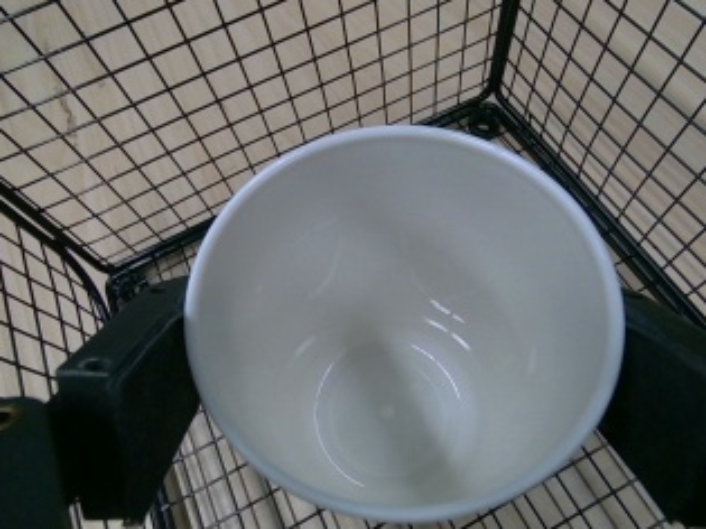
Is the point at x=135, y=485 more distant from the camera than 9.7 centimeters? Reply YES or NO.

NO

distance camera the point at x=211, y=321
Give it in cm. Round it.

That's 8 centimeters.

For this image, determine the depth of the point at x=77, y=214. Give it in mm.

About 236 millimeters.

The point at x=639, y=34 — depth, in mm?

I'd say 253 millimeters.

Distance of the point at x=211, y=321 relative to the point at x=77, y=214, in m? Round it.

That's roughly 0.20 meters.

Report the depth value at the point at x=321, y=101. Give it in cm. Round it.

The depth is 25 centimeters.

